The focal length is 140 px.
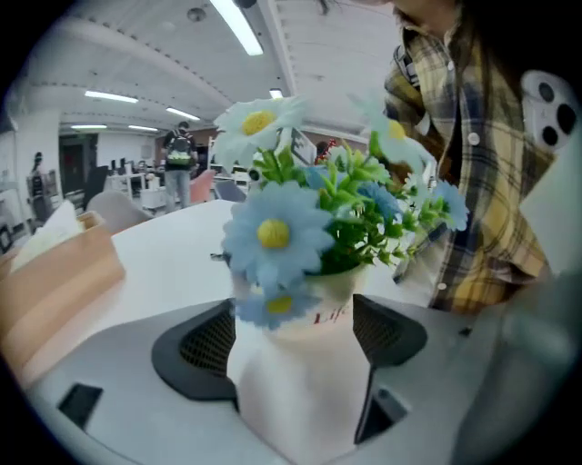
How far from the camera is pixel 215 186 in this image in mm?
722

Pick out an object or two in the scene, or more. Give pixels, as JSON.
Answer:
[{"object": "flower pot", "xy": [300, 400]}]

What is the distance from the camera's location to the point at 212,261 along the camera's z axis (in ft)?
0.641

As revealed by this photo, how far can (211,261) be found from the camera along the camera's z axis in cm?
19.5
